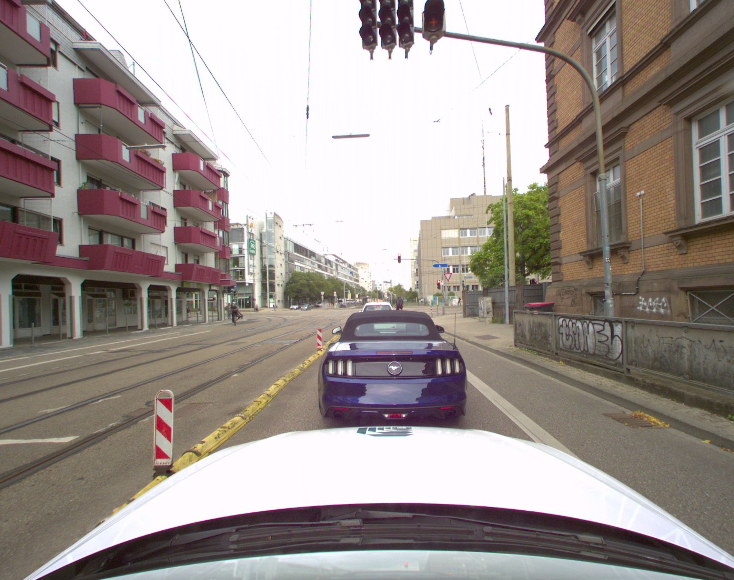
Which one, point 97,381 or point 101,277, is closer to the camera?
point 97,381

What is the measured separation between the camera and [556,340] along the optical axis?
7.25 meters

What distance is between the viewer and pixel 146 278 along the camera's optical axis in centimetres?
2259

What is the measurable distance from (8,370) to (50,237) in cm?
755

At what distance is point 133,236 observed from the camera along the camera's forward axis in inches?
850

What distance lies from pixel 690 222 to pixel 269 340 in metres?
13.6

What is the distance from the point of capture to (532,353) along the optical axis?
8.06 m

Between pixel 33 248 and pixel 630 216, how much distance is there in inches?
820

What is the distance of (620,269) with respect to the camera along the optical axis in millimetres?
8923

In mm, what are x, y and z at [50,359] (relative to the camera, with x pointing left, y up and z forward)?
(10048, -2201, 10985)

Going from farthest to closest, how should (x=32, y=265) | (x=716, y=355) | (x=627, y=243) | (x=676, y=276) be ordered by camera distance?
1. (x=32, y=265)
2. (x=627, y=243)
3. (x=676, y=276)
4. (x=716, y=355)

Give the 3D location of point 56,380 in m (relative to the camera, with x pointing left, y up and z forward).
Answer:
(6.73, -1.96, 7.48)

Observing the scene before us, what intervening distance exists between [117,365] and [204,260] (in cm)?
2317

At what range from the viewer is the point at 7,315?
46.0ft

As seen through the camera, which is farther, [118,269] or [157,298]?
[157,298]

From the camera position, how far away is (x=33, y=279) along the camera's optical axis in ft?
53.0

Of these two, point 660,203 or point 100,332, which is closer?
point 660,203

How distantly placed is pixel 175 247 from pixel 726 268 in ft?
95.8

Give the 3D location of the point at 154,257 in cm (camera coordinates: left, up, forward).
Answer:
(1302, 192, 2122)

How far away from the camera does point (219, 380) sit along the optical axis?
22.3ft

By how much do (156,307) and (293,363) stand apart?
26183mm

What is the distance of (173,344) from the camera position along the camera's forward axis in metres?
13.9

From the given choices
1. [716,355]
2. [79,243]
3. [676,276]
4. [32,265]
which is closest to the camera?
[716,355]
